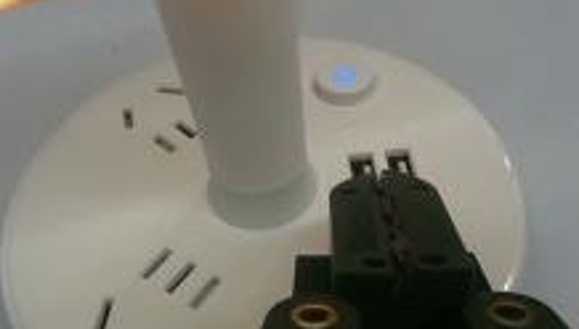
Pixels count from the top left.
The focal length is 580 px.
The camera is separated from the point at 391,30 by 0.214 metres.
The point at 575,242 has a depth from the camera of 0.146 metres.
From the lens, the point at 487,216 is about 0.119 metres away.
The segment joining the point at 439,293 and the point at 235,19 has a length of 0.050 metres.
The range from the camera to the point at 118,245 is 0.121 metres.
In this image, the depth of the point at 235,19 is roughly 0.089 metres.
